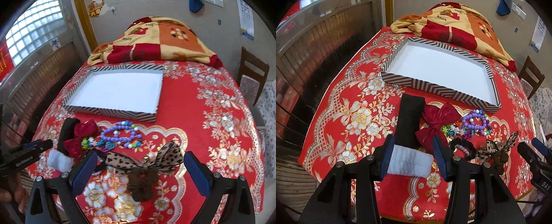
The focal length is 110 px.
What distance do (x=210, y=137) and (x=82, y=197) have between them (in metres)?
0.330

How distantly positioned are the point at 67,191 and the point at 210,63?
607 millimetres

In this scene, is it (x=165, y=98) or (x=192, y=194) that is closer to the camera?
(x=192, y=194)

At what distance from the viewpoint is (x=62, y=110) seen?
34.0 centimetres

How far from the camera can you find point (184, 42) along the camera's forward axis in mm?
410

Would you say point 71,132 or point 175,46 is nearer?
point 71,132

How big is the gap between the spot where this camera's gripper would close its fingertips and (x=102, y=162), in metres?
0.110

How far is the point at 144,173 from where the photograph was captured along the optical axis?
0.174 metres

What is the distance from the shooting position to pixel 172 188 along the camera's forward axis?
0.553 feet

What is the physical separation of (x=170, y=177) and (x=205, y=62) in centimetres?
52.1

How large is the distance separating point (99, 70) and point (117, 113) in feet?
0.959

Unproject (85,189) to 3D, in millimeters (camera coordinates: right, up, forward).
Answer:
(-120, -152, 182)

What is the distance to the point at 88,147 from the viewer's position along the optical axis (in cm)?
23.6

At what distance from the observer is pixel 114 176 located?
0.645 feet

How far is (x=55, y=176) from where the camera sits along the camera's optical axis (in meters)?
0.201

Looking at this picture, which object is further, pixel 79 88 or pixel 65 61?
pixel 65 61

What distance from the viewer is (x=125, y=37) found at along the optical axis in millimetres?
465

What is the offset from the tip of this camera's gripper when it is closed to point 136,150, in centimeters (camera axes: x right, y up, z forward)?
(-0.7, -2.3, 9.4)

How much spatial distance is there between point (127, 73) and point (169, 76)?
162 mm

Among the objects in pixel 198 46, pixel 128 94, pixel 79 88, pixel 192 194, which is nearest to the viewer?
pixel 192 194

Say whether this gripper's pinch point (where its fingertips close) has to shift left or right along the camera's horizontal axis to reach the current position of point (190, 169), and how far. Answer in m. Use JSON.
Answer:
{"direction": "right", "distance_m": 0.050}

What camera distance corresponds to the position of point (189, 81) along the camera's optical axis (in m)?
0.330

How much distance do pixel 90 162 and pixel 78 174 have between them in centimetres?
2.3

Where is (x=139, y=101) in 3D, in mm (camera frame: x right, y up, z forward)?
(2, 59, 297)

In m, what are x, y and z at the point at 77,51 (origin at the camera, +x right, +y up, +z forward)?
(-0.473, 0.540, 0.573)

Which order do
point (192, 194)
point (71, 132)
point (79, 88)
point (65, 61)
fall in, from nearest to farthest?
point (192, 194) → point (71, 132) → point (79, 88) → point (65, 61)

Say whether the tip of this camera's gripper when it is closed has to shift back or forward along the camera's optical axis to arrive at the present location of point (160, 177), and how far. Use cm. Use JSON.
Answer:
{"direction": "forward", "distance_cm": 5.6}
